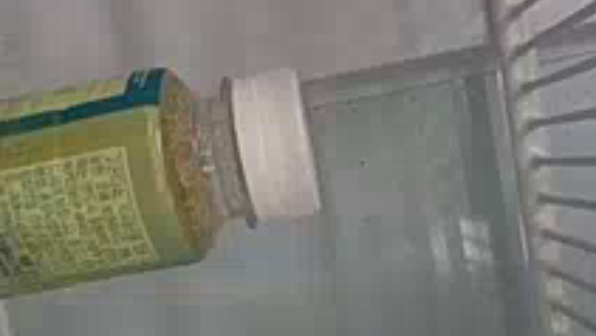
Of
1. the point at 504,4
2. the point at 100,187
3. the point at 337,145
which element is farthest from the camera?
the point at 337,145

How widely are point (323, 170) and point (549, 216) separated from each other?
108 millimetres

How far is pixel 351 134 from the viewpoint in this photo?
32.6cm

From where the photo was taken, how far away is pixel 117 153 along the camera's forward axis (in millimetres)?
145

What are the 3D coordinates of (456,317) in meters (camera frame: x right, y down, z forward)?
(0.080, 0.078, 0.321)

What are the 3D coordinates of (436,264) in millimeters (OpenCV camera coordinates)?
(70, 50, 322)

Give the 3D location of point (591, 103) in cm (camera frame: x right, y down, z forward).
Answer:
(13.9, -3.0, 31.9)

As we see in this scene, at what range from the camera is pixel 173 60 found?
1.030 ft

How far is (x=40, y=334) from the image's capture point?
32.6cm

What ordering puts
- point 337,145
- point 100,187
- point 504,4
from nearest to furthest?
point 100,187 < point 504,4 < point 337,145

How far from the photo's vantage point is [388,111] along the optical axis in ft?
1.066

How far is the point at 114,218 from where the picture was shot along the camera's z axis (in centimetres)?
14.8

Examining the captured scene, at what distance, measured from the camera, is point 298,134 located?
0.510 feet

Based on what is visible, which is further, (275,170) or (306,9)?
(306,9)

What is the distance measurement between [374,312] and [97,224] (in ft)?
0.677

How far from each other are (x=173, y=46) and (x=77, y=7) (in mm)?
55

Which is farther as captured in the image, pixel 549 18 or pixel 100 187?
pixel 549 18

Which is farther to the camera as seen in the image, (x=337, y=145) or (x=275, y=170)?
(x=337, y=145)

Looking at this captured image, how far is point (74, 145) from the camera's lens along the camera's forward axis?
0.479ft

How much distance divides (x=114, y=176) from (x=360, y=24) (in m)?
0.193

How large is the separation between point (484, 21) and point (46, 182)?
0.755 ft

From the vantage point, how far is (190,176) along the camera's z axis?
0.153m

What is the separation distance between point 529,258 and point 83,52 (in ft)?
0.814
